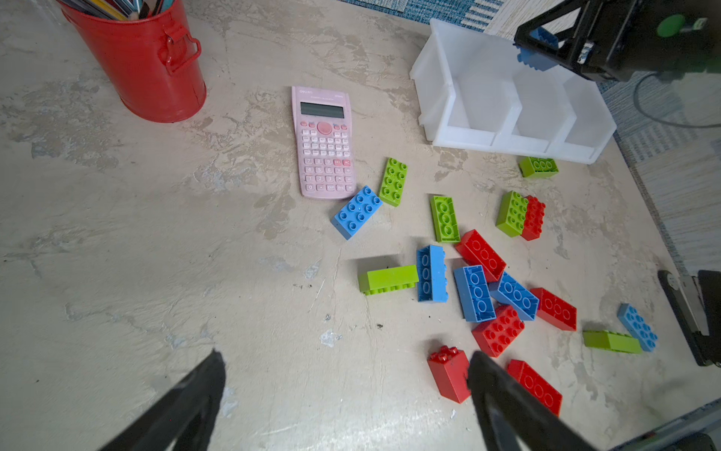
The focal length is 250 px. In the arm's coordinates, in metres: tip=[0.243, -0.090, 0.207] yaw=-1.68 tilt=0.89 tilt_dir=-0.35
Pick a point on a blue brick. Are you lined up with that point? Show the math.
Blue brick: at (364, 204)
Where the gripper would land if lowered straight down: (290, 341)
Gap right in the picture ≈ 0.077 m
Gap up in the picture ≈ 0.148 m
Picture right, in the arm's axes = (cos(yaw), sin(yaw)) = (cos(-1.68), sin(-1.68)) = (-0.109, -0.994)
Picture up, in the arm's axes = (-sin(yaw), cos(yaw)) = (0.994, -0.109)
Move = gap right × picture right + gap up × picture up = 0.077 × (-0.109, -0.994) + 0.148 × (0.994, -0.109) = (0.139, -0.093) m
Target = tip + move = (0.243, -0.090) + (0.139, -0.093) = (0.382, -0.183) m
Length of the move = √(0.139² + (-0.093)²) = 0.167 m
Lined up (within 0.02 m)? 0.167 ≥ 0.02, so no
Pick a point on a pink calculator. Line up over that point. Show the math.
Pink calculator: at (321, 107)
Where the gripper would land if lowered straight down: (290, 341)
Gap right in the picture ≈ 0.018 m
Gap up in the picture ≈ 0.279 m
Picture right, in the arm's axes = (cos(yaw), sin(yaw)) = (cos(-1.68), sin(-1.68)) = (-0.109, -0.994)
Picture up, in the arm's axes = (-sin(yaw), cos(yaw)) = (0.994, -0.109)
Move = gap right × picture right + gap up × picture up = 0.018 × (-0.109, -0.994) + 0.279 × (0.994, -0.109) = (0.275, -0.048) m
Target = tip + move = (0.243, -0.090) + (0.275, -0.048) = (0.518, -0.138) m
Length of the move = √(0.275² + (-0.048)²) = 0.279 m
Already lined up (within 0.02 m)? 0.279 ≥ 0.02, so no
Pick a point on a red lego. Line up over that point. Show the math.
Red lego: at (519, 368)
Where the gripper would land if lowered straight down: (290, 341)
Gap right in the picture ≈ 0.277 m
Gap up in the picture ≈ -0.032 m
Picture right, in the arm's axes = (cos(yaw), sin(yaw)) = (cos(-1.68), sin(-1.68)) = (-0.109, -0.994)
Picture up, in the arm's axes = (-sin(yaw), cos(yaw)) = (0.994, -0.109)
Move = gap right × picture right + gap up × picture up = 0.277 × (-0.109, -0.994) + (-0.032) × (0.994, -0.109) = (-0.062, -0.272) m
Target = tip + move = (0.243, -0.090) + (-0.062, -0.272) = (0.181, -0.362) m
Length of the move = √((-0.062)² + (-0.272)²) = 0.279 m
Already lined up (within 0.02 m)? 0.279 ≥ 0.02, so no
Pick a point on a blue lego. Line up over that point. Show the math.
Blue lego: at (507, 290)
Where the gripper would land if lowered straight down: (290, 341)
Gap right in the picture ≈ 0.288 m
Gap up in the picture ≈ 0.056 m
Picture right, in the arm's axes = (cos(yaw), sin(yaw)) = (cos(-1.68), sin(-1.68)) = (-0.109, -0.994)
Picture up, in the arm's axes = (-sin(yaw), cos(yaw)) = (0.994, -0.109)
Move = gap right × picture right + gap up × picture up = 0.288 × (-0.109, -0.994) + 0.056 × (0.994, -0.109) = (0.024, -0.292) m
Target = tip + move = (0.243, -0.090) + (0.024, -0.292) = (0.267, -0.382) m
Length of the move = √(0.024² + (-0.292)²) = 0.293 m
Already lined up (within 0.02 m)? 0.293 ≥ 0.02, so no
